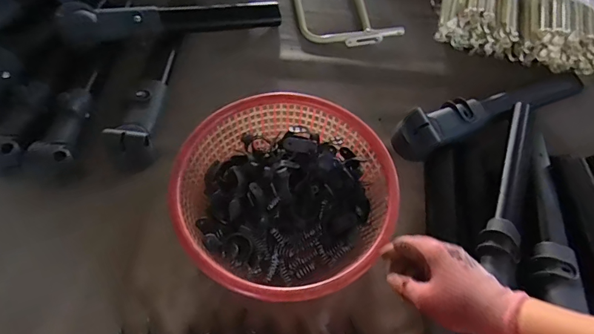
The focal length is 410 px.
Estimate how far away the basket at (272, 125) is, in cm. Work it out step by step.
Edge pixels: (169, 196), (399, 196)
Real size ≈ 33.1 cm
Apparent size = 399 − 169 = 230 px
Depth = focal length × real size ÷ apparent size = 410 × 33.1 ÷ 230 = 59.0 cm
